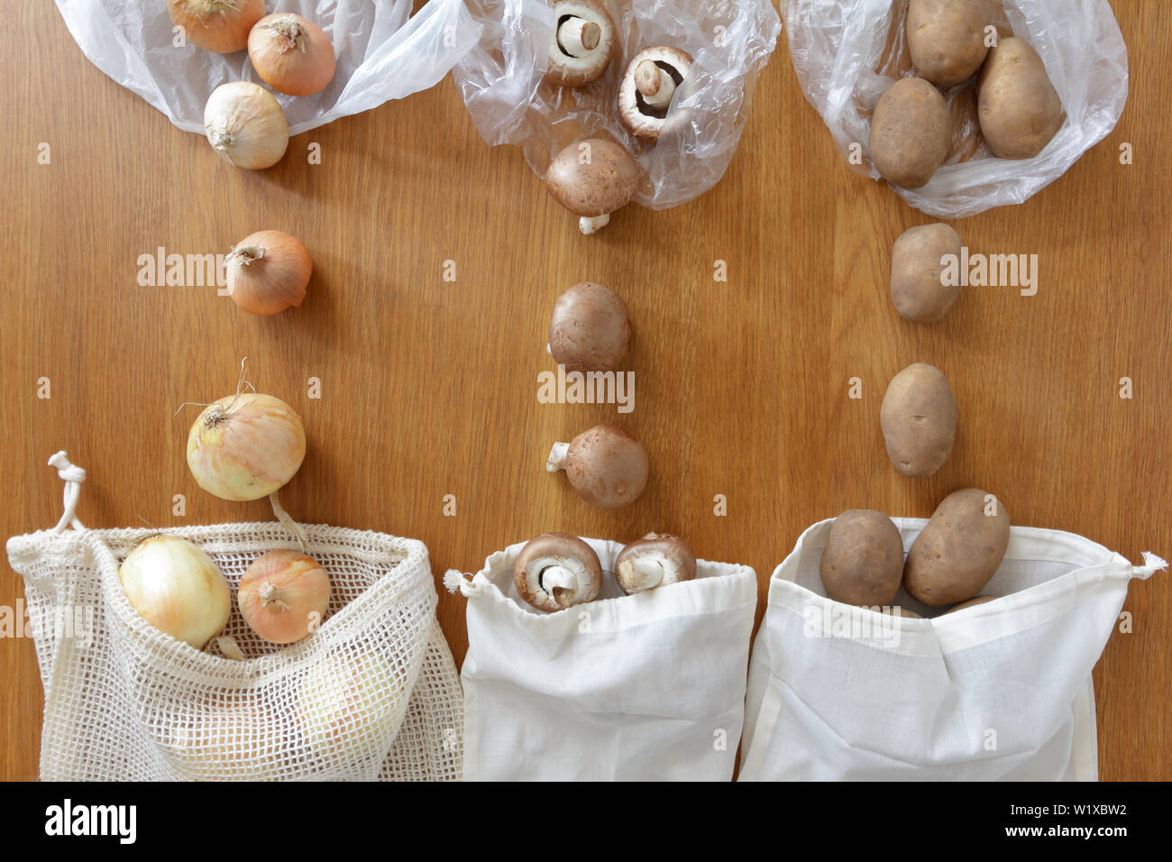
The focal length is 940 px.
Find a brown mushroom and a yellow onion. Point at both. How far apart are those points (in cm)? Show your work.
Brown mushroom: pixel (602, 466), depth ~ 60.3 cm
Yellow onion: pixel (245, 445), depth ~ 60.3 cm
Offset across the image ~ 22.9 cm
Depth offset = 60.3 - 60.3 = 0.0 cm
Straight-line distance = sqrt(offset across the image**2 + depth offset**2) = sqrt(22.9**2 + 0.0**2) = 22.9 cm
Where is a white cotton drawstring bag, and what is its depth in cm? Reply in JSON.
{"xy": [253, 699], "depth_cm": 62.1}
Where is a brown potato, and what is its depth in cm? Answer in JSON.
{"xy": [1018, 101], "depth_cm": 60.6}
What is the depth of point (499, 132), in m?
0.63
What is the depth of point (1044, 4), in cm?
62.0
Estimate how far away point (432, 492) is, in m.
0.65
